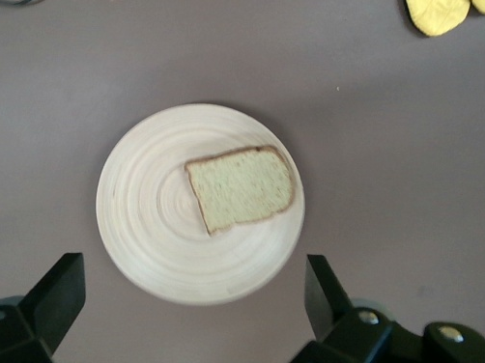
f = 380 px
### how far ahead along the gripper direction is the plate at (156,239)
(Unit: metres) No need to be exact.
Around 0.39 metres to go.

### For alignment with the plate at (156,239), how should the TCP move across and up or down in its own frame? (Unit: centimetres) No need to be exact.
Move 9 centimetres to the left and 13 centimetres down.

